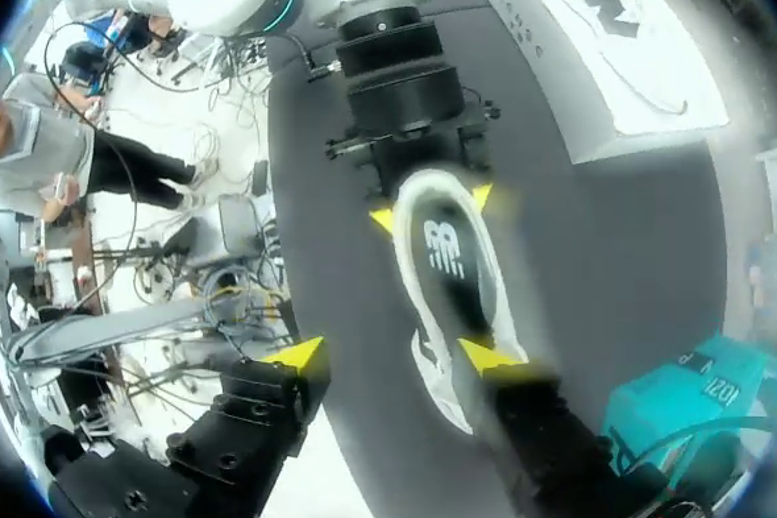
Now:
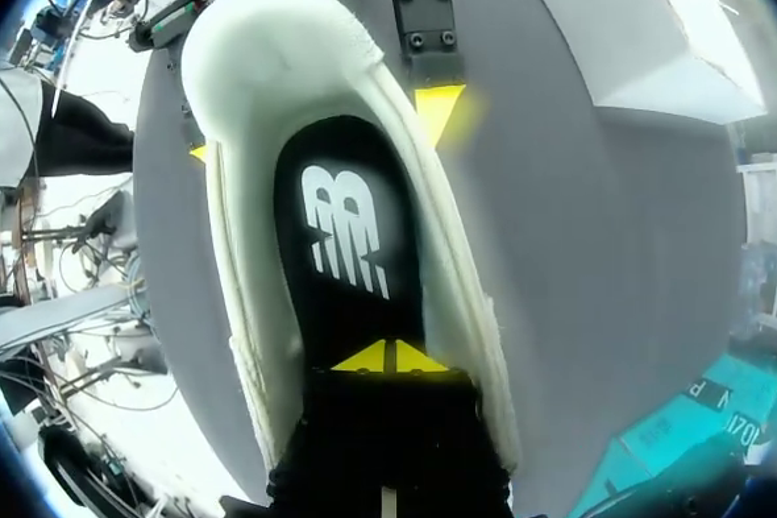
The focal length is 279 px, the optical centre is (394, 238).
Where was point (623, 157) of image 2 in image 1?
[593, 194]
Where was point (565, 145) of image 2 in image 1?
[552, 193]
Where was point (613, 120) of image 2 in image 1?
[586, 171]
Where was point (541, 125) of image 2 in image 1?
[538, 184]
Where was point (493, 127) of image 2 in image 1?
[510, 189]
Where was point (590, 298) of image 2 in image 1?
[573, 280]
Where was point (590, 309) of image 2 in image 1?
[574, 287]
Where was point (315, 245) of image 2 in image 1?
[429, 256]
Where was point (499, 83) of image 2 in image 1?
[514, 162]
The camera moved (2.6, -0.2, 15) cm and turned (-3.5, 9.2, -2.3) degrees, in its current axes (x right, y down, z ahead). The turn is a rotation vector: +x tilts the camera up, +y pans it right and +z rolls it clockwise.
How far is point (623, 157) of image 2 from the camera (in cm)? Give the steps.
In image 1: (593, 194)
Lens distortion: too large to triangulate
Estimated depth ≈ 14.4 cm
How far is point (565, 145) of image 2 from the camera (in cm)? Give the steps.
In image 1: (552, 193)
Lens distortion: too large to triangulate
Estimated depth ≈ 14.6 cm
